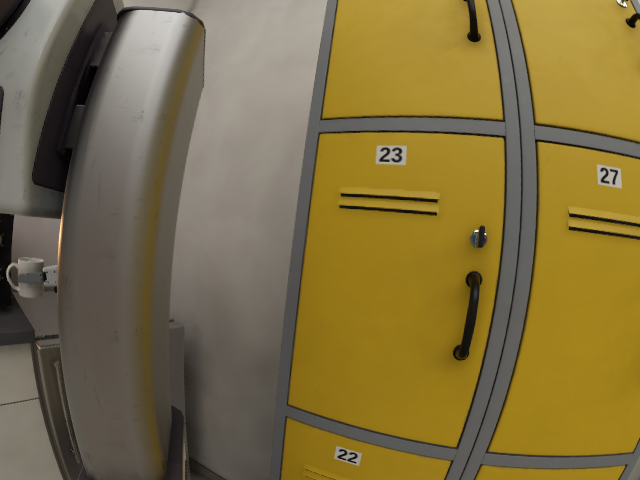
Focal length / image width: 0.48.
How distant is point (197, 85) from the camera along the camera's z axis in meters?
0.287

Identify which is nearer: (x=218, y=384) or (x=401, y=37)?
(x=401, y=37)

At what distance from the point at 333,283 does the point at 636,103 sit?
52.1 cm

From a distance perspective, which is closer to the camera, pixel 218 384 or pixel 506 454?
pixel 506 454

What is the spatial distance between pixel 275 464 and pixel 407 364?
302 millimetres

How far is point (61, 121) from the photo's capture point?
185 millimetres

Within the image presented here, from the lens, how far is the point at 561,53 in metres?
0.277

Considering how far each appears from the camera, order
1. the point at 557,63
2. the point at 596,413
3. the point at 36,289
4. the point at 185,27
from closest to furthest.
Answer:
the point at 185,27
the point at 596,413
the point at 557,63
the point at 36,289

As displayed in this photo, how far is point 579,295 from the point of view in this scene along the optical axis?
267mm

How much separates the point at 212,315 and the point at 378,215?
0.906 metres

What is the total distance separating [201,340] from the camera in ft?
3.611

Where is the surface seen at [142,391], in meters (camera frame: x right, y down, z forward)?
(-0.148, 0.126, 0.202)

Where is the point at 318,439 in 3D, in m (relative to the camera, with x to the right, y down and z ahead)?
(-0.002, 0.301, 0.392)

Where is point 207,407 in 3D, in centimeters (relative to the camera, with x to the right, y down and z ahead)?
(-46.9, 69.9, 107.9)

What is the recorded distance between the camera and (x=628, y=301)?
0.234 m

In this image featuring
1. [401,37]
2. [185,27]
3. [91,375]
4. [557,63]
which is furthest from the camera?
[401,37]

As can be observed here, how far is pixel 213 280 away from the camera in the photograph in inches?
42.75

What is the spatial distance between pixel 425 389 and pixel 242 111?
1.108m

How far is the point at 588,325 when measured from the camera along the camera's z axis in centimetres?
25.8

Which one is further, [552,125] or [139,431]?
[552,125]

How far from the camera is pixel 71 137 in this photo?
19.9cm

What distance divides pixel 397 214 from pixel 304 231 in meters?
0.131

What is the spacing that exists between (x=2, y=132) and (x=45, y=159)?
1.92 inches
